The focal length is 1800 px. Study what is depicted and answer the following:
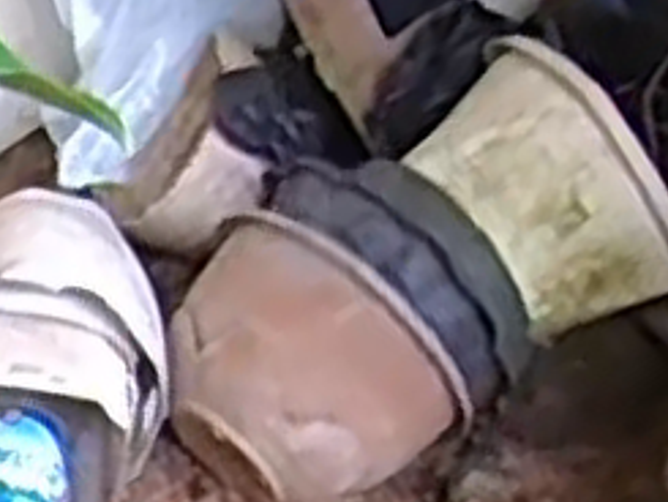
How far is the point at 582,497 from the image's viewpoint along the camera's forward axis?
1.32 m

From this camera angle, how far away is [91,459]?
48.21 inches

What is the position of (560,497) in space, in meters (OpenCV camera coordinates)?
(0.161, 0.177, 1.319)

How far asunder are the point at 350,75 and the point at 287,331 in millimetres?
314

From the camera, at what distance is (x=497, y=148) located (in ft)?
4.08

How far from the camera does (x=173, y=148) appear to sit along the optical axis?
1.46 m

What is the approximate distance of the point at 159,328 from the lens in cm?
118.8

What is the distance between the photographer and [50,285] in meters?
1.14

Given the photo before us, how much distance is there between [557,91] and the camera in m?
1.23

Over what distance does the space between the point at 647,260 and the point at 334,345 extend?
9.15 inches

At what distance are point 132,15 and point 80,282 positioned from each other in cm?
29.6

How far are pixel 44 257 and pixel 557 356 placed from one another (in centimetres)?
42.0

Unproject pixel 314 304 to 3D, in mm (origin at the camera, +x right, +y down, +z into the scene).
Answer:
(-12, 34, 1145)

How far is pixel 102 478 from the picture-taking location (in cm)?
121.5

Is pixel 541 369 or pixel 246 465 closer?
pixel 246 465

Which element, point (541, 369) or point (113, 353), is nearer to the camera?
point (113, 353)

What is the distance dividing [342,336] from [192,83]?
1.023 feet

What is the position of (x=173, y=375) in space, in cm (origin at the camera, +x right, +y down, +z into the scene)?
(-10.7, 8.3, 120.1)

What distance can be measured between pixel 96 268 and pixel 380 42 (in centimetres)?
39.7

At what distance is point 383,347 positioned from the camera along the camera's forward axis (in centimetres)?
115.8
